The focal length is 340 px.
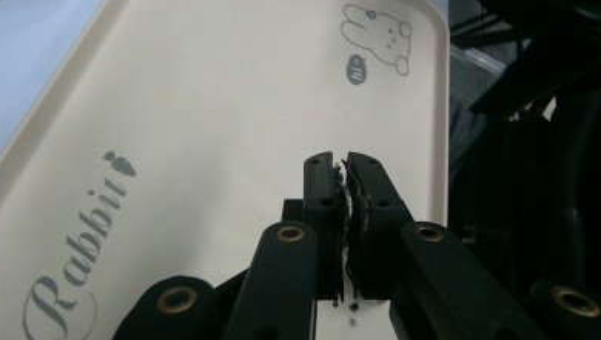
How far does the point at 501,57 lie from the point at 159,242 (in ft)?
5.675

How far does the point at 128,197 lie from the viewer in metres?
0.189

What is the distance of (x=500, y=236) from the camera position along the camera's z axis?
0.297m

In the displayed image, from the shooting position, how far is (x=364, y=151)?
0.255 metres

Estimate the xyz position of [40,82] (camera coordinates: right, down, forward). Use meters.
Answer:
(-0.152, -0.051, 0.198)

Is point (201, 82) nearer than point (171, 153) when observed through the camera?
No

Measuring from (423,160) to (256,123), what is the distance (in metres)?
0.138

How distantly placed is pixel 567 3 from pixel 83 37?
43.2 cm

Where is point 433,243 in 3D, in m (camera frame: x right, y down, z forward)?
(0.028, 0.016, 0.070)

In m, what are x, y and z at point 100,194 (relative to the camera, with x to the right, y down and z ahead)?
(-0.109, 0.014, 0.185)

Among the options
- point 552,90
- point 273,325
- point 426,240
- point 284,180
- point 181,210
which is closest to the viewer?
point 273,325

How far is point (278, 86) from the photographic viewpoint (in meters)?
0.250

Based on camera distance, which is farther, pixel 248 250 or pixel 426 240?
pixel 248 250

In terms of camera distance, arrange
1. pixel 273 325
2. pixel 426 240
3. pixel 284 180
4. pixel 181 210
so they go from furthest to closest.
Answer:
pixel 284 180, pixel 181 210, pixel 426 240, pixel 273 325

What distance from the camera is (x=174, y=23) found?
239mm

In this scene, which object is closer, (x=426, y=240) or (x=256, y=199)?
(x=426, y=240)

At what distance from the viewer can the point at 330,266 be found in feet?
0.268

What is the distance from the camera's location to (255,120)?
0.766 feet

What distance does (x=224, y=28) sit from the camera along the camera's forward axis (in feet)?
0.828

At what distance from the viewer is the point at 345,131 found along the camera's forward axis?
0.255 m

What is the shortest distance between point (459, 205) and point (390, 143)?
0.118m

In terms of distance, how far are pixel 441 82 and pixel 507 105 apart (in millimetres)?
262

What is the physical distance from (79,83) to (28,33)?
1.83 inches
